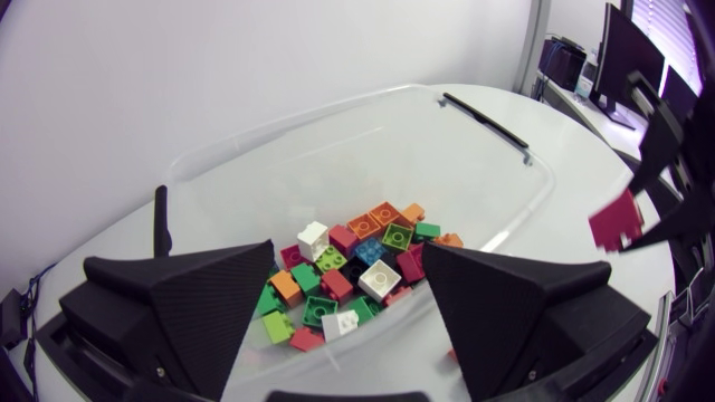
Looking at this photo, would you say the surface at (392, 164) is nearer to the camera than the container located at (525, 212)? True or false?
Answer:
False.
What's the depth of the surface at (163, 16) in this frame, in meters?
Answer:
0.247 meters.
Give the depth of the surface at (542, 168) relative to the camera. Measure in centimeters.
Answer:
16.4 centimeters.
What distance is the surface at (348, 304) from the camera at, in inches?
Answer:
9.9 inches.
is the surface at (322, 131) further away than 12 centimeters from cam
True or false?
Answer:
True.
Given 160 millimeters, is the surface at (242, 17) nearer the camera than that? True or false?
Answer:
False.
